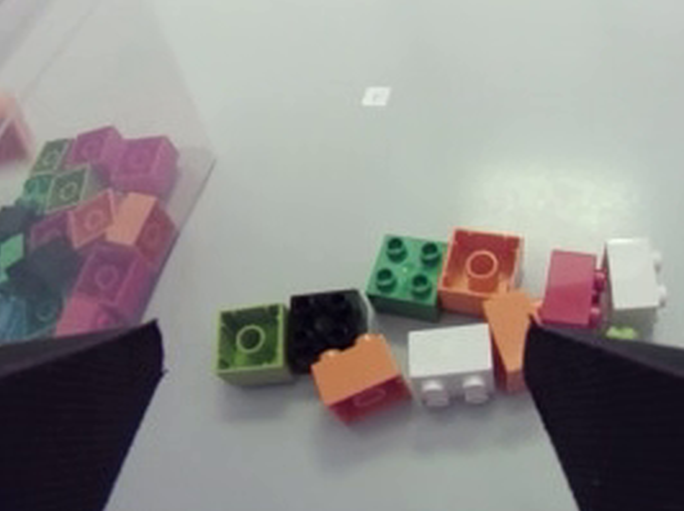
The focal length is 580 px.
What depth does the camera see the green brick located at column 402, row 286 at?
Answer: ~24.8cm
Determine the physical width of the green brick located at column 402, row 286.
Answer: ~2.8cm
